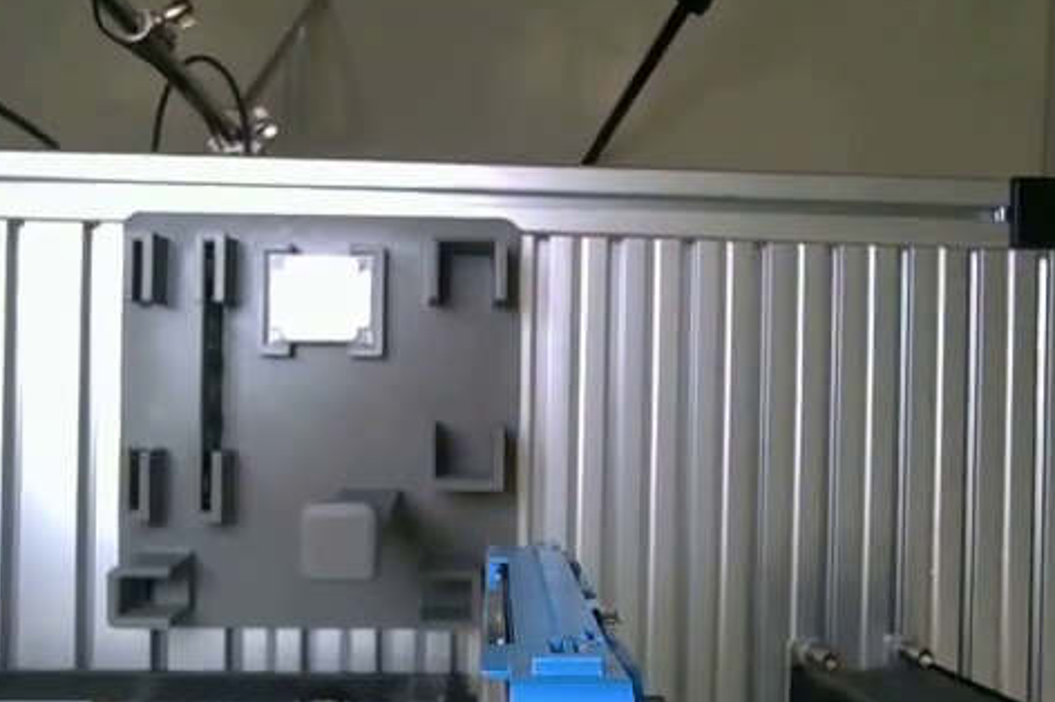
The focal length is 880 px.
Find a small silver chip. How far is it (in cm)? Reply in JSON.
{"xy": [320, 300], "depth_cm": 44.8}
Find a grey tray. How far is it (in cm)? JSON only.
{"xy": [320, 432], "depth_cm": 46.2}
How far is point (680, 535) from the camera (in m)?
0.480
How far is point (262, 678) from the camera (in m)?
0.447
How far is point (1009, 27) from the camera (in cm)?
133.8
